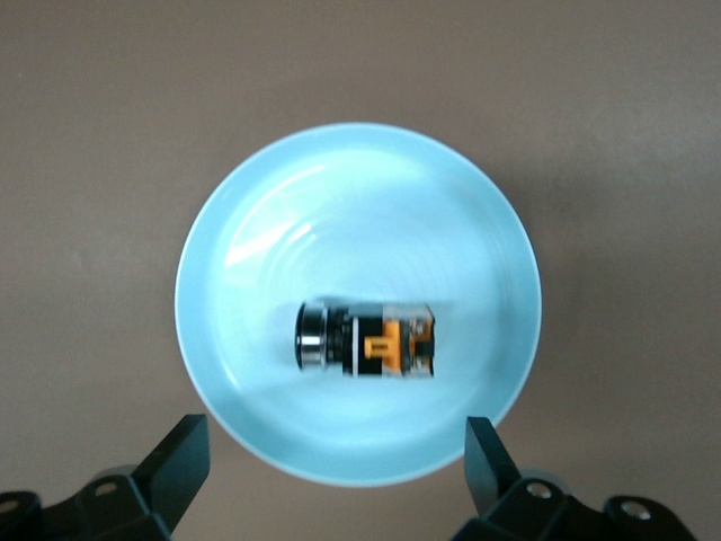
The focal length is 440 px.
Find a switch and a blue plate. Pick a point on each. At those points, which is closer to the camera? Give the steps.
Switch: pixel (366, 339), depth ≈ 20.4 cm
Blue plate: pixel (361, 203), depth ≈ 22.7 cm
Comparison: 20.4 < 22.7
Closer: switch
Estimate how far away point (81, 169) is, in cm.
23.6
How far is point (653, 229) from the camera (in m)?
0.229
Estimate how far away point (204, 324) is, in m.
0.231
